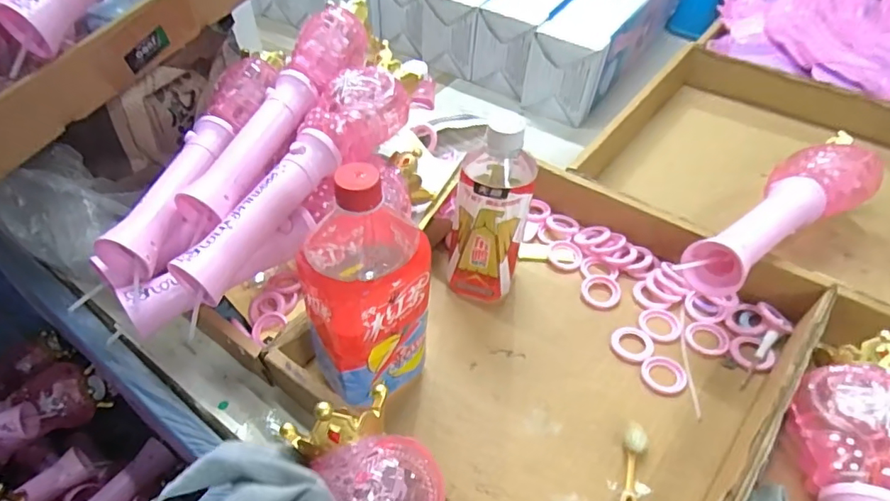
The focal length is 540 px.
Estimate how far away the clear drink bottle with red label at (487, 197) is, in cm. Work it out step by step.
Edges: (510, 114), (472, 300)
Actual size: about 17.6 cm
Size in the image = sqrt((510 - 472)^2 + (300 - 114)^2) = 190 px
Depth = focal length * actual size / size in the image = 540 * 17.6 / 190 = 50.0 cm
